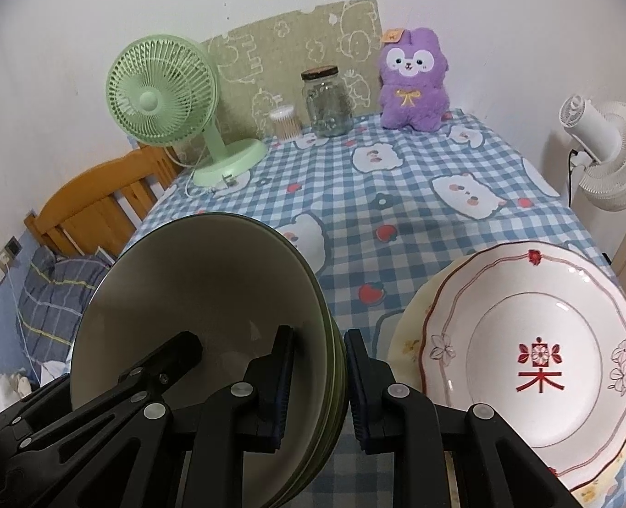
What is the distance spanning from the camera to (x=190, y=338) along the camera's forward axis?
133mm

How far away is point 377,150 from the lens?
441 mm

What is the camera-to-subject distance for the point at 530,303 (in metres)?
0.160

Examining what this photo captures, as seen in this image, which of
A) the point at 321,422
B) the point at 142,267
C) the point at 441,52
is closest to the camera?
the point at 321,422

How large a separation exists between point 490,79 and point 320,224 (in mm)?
554

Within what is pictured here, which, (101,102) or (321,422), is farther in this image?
(101,102)

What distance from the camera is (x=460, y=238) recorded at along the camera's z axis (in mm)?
263

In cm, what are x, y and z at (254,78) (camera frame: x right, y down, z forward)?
(-12.7, -38.6, 52.4)

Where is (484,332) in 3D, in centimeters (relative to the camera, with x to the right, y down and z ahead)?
(11.6, 5.2, 16.1)

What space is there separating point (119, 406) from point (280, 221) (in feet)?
1.023

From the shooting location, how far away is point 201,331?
140 millimetres

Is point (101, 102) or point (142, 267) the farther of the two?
point (101, 102)

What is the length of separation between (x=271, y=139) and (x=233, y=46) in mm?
243

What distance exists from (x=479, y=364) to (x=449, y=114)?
1.788 feet

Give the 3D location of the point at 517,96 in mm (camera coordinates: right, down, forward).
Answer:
(490, -389, 470)

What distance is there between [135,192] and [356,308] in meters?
0.766

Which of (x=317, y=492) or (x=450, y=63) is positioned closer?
(x=317, y=492)

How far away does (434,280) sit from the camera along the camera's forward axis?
0.189 metres

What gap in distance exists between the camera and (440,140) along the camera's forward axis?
41.7cm

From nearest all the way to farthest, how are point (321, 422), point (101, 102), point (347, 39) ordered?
1. point (321, 422)
2. point (347, 39)
3. point (101, 102)

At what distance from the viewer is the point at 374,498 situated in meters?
0.127

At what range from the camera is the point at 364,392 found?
0.074 metres

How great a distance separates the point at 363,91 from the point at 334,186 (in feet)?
1.006
